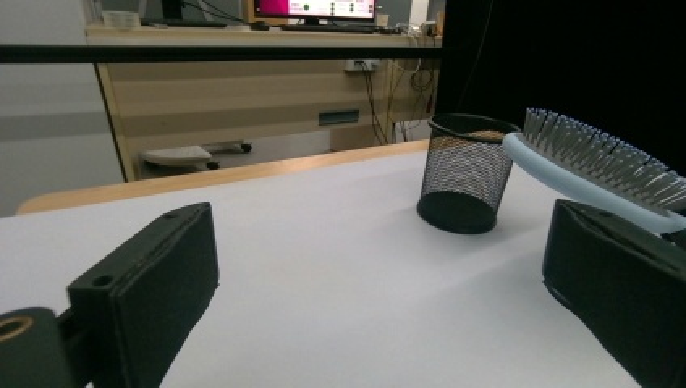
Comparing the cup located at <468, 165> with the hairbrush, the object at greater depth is the cup.
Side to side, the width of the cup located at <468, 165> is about 7 centimeters.
